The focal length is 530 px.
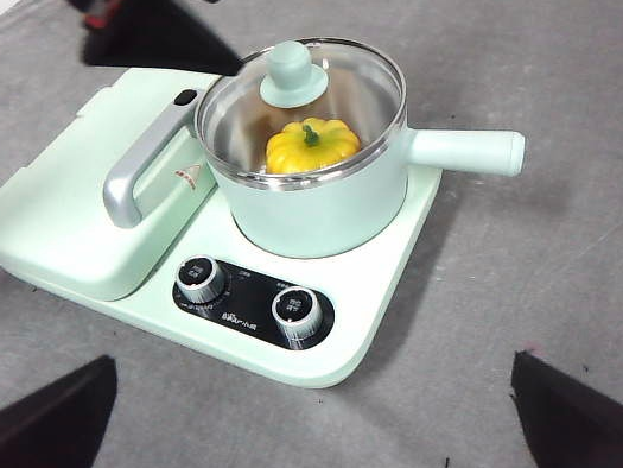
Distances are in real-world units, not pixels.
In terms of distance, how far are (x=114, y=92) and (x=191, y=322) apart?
282mm

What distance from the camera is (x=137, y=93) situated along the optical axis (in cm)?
53.8

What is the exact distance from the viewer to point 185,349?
448 millimetres

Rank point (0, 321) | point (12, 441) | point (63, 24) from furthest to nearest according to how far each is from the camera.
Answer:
point (63, 24)
point (0, 321)
point (12, 441)

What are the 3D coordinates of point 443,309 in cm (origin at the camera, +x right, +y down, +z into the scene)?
(10.6, 6.1, 43.1)

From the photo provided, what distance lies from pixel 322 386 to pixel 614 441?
0.293 metres

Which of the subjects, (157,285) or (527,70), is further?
(527,70)

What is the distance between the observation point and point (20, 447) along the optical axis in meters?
0.089

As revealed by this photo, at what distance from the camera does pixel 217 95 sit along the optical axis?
16.36 inches

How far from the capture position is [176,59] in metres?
0.342

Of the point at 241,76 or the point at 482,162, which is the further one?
the point at 241,76

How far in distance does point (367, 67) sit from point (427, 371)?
0.773 feet

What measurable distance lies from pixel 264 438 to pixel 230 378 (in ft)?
0.189

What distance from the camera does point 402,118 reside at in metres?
0.372

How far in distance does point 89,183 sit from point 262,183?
19.2cm

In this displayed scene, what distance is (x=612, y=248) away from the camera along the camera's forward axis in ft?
1.434

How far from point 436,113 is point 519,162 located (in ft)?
0.737

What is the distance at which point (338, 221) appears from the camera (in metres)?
0.386

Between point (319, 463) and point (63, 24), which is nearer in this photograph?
point (319, 463)

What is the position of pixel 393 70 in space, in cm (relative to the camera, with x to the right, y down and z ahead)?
(6.0, -12.0, 39.5)

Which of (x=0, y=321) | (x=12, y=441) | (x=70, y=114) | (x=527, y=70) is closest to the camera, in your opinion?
(x=12, y=441)

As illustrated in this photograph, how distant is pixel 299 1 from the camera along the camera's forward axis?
774 mm

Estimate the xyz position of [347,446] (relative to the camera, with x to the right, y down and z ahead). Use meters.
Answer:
(0.025, 0.150, 0.376)
